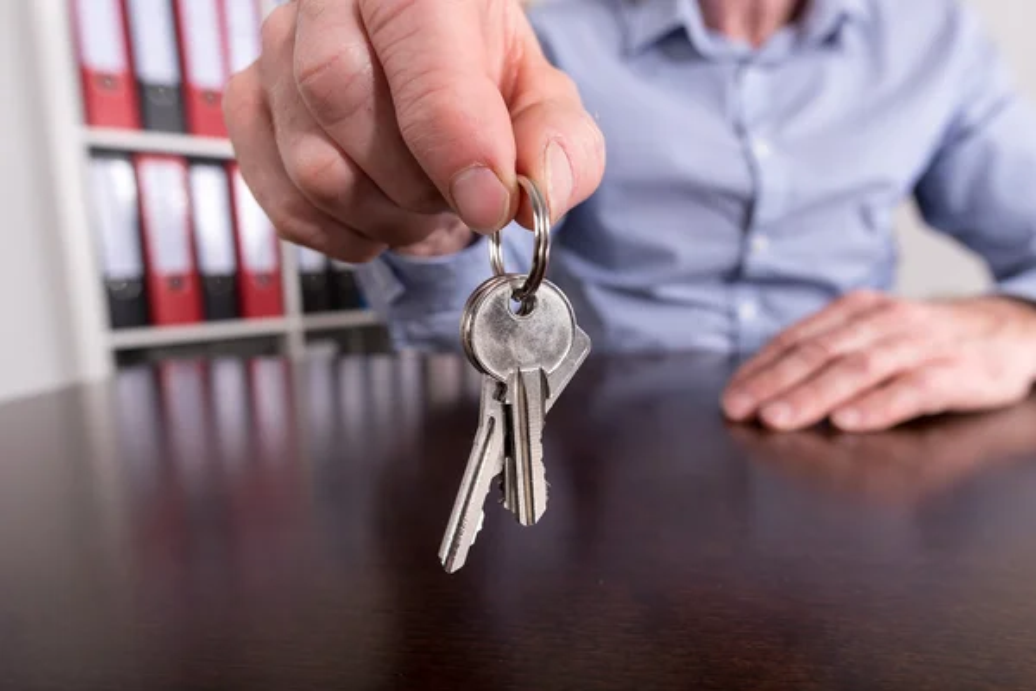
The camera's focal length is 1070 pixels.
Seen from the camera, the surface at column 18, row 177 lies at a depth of 1918 millimeters.
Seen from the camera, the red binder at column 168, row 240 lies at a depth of 1947 millimeters.
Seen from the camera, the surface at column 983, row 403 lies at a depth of 887 millimeters.
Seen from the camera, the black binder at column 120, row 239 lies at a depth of 1915 millimeters.
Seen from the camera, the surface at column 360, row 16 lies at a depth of 605 millimeters.
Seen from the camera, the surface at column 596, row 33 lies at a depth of 1352 millimeters.
